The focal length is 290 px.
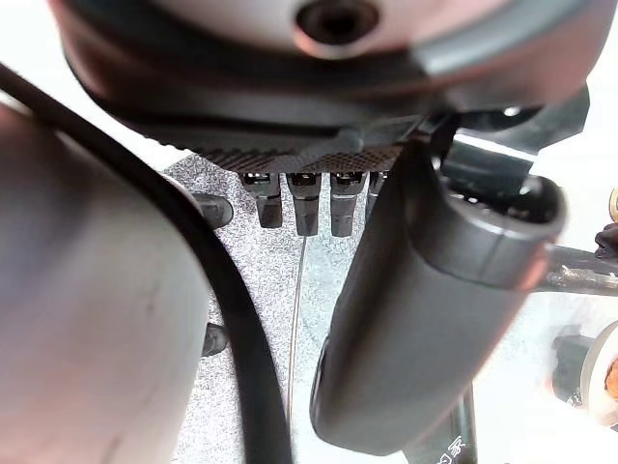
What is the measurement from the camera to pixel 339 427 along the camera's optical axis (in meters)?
0.090

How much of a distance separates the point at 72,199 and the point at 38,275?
26mm

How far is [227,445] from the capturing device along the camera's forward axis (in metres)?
0.711

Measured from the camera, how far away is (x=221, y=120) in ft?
0.194

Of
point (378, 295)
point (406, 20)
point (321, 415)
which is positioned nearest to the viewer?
point (406, 20)

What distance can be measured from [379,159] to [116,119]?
0.200ft

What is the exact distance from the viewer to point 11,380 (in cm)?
7.0

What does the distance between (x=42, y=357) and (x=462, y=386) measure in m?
0.110

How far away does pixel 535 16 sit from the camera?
39mm

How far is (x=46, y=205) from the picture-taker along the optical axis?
8.5cm

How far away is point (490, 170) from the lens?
0.181 ft

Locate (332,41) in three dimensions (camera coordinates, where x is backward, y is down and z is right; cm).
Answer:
(-4.5, -3.1, 0.1)

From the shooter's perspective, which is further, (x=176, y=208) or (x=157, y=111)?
(x=176, y=208)

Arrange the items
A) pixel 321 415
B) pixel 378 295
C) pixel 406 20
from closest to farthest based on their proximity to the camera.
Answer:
pixel 406 20
pixel 378 295
pixel 321 415

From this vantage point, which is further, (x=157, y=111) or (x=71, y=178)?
(x=71, y=178)

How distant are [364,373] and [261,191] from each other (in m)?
0.092

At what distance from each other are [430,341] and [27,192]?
11.5 centimetres

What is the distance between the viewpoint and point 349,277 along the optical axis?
77 millimetres

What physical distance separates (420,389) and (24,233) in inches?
4.82

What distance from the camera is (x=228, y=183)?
63.8 cm

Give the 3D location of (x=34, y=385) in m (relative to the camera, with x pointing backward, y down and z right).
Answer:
(-0.075, 0.037, -0.076)

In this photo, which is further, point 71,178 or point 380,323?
point 71,178

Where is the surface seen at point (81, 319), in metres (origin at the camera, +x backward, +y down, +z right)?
(-0.089, 0.023, -0.074)
